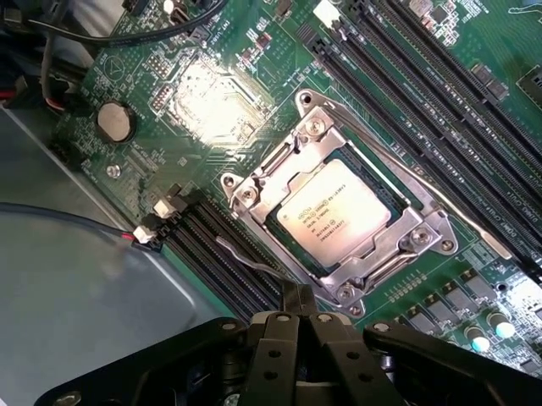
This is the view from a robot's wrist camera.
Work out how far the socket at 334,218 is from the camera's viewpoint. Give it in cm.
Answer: 15.8 centimetres.
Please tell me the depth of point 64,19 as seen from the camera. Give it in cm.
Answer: 19.1 centimetres.
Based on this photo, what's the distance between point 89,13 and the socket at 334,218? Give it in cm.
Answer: 17.7 centimetres.
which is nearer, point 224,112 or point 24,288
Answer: Point 24,288.
